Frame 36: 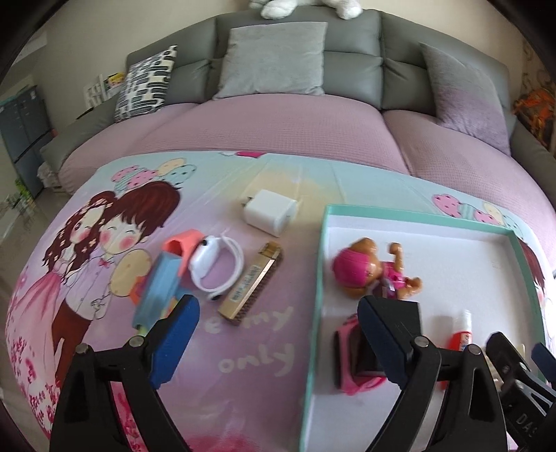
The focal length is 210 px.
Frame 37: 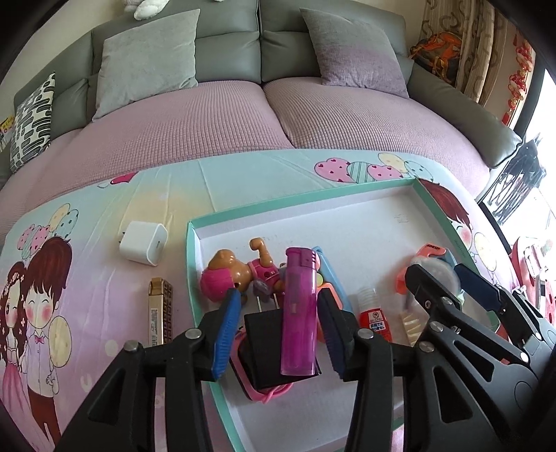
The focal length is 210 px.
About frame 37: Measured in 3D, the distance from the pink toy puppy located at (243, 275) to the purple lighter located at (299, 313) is 2.3 in.
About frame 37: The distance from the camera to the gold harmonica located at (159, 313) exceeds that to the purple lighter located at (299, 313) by 1.4 in.
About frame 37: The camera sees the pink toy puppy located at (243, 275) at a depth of 6.3 in.
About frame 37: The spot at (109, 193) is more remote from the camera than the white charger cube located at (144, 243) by 2.6 in.
